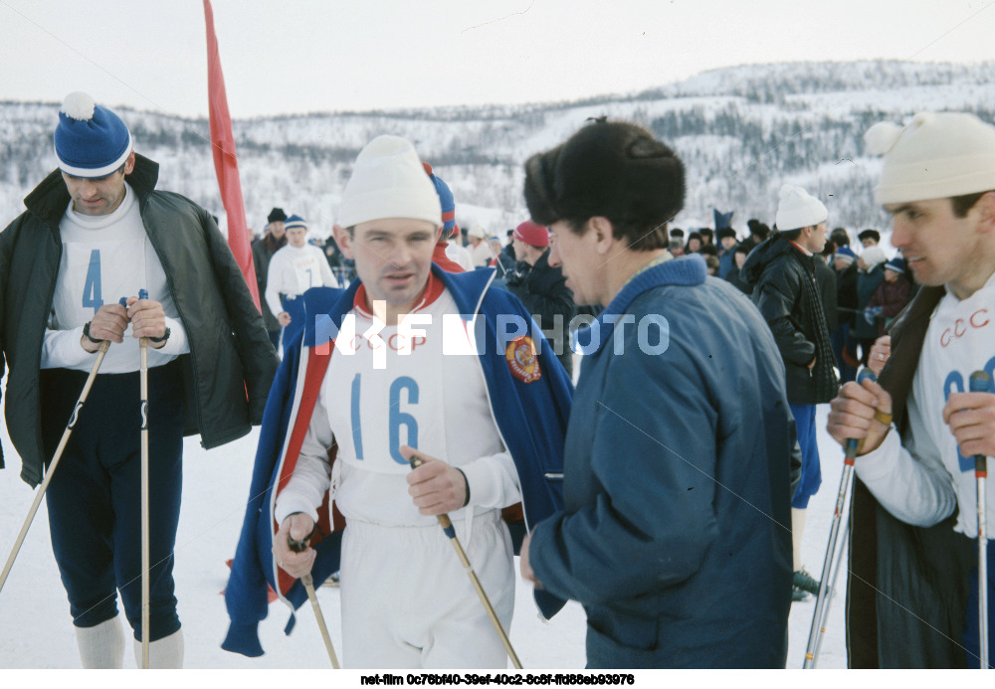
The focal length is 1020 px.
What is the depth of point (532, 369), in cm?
231.3
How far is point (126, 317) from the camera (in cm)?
266.6
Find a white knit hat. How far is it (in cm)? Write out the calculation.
Pixel: (389, 185)
Edge pixels: (345, 186), (433, 185)
Size in pixels = √((433 − 345)² + (186 − 185)²) = 88 px
True size ≈ 19.0 cm
Distance from the camera = focal length × true size / size in pixels = 1020 × 19.0 / 88 = 220.2 cm
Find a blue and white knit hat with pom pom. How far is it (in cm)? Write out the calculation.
Pixel: (90, 138)
Edge pixels: (67, 95), (108, 174)
Size in pixels = √((108 − 67)² + (174 − 95)²) = 89 px
True size ≈ 23.0 cm
Distance from the camera = focal length × true size / size in pixels = 1020 × 23.0 / 89 = 263.6 cm
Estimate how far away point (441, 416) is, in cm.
224.6
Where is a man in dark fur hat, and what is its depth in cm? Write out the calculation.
Pixel: (661, 428)
Edge pixels: (613, 125), (700, 666)
Size in pixels = √((700 − 613)² + (666 − 125)²) = 548 px
True size ≈ 104.3 cm
Distance from the camera = focal length × true size / size in pixels = 1020 × 104.3 / 548 = 194.1 cm
